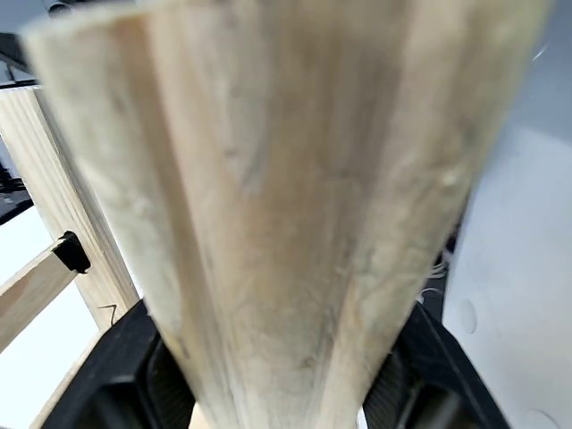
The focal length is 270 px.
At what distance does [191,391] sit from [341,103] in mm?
74

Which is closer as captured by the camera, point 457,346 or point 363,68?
point 363,68

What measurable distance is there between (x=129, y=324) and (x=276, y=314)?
0.036m

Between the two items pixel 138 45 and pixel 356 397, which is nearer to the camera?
pixel 138 45

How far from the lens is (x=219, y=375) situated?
6.4 centimetres

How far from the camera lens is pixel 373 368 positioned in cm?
6.3

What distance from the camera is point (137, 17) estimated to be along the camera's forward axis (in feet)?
0.121

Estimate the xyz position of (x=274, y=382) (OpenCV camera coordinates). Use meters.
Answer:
(-0.003, 0.035, 0.064)

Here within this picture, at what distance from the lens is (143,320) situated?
65 mm

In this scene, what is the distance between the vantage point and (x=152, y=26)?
0.038m

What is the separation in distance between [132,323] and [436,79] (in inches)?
3.00

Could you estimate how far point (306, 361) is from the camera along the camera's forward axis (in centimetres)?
6.2

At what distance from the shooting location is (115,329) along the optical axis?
0.063m

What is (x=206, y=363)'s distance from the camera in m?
0.062

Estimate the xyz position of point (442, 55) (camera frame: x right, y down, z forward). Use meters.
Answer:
(0.022, -0.025, 0.038)

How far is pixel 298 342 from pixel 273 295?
0.54 inches

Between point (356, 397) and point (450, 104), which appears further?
point (356, 397)

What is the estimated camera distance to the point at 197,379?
0.215ft

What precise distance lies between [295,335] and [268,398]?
22mm

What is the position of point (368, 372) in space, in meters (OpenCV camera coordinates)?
(0.019, 0.032, 0.064)
